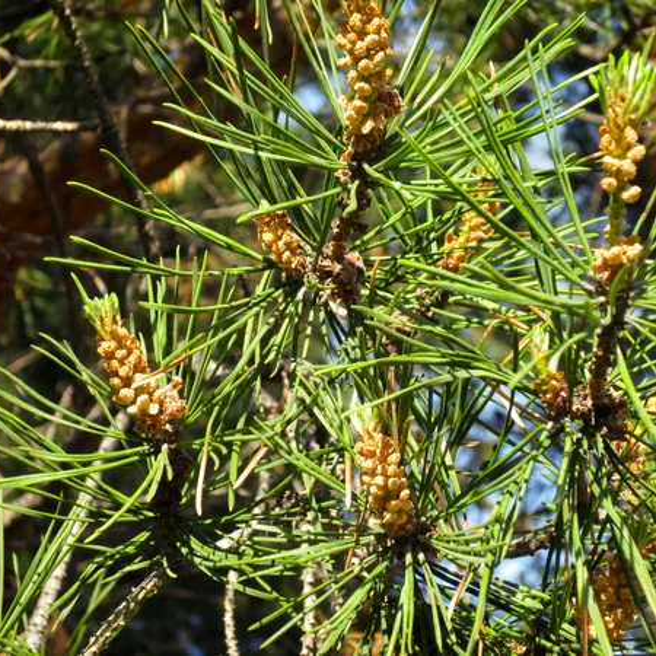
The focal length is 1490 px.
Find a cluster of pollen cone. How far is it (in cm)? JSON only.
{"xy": [618, 184], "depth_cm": 38.3}
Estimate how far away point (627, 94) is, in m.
0.382
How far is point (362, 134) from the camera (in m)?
0.440
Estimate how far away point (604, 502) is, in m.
0.418
